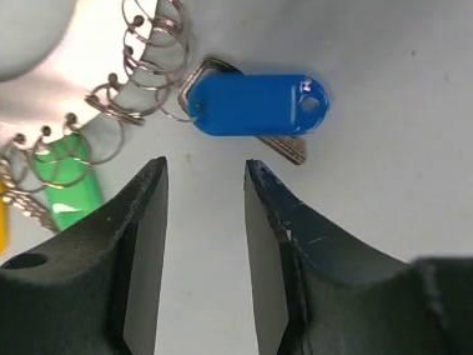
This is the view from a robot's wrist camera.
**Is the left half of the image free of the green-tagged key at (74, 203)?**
no

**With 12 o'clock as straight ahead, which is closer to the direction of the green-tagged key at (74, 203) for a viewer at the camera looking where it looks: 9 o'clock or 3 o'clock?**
9 o'clock

